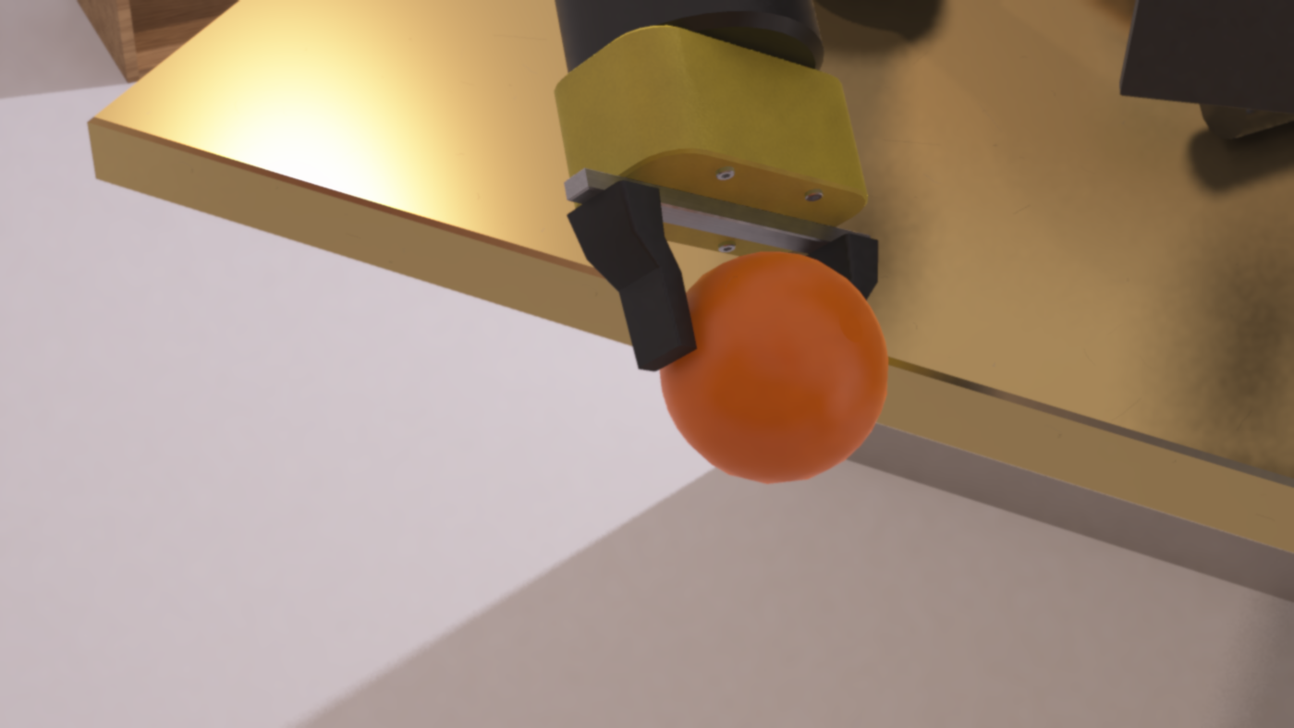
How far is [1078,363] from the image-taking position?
71.6cm

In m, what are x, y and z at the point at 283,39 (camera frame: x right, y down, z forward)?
(-0.147, -0.132, 0.863)

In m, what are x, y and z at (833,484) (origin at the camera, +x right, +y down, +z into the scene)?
(0.171, 0.111, 1.951)

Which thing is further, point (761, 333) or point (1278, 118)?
point (1278, 118)

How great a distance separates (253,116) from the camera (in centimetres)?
81.7

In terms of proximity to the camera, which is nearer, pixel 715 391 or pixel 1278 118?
pixel 715 391

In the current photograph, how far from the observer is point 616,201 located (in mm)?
535

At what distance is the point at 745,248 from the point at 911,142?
0.233 meters

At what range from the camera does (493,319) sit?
6.972ft

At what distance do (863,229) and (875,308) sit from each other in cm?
4.7

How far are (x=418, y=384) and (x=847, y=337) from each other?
1.531m

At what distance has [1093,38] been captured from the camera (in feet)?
2.905

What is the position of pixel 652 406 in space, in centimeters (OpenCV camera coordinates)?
(0.5, 4.0, 202.9)

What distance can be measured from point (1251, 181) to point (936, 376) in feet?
0.587

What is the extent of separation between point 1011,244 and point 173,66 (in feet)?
1.104

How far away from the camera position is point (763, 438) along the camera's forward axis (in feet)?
1.746

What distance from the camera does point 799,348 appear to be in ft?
1.730

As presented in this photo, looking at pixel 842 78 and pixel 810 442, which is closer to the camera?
pixel 810 442

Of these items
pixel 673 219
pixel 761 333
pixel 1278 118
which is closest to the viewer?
pixel 761 333

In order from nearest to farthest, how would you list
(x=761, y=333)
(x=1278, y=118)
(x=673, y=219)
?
(x=761, y=333), (x=673, y=219), (x=1278, y=118)

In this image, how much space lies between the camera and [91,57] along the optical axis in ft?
8.154

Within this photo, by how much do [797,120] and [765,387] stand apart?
0.284 feet

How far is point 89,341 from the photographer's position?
6.812 feet
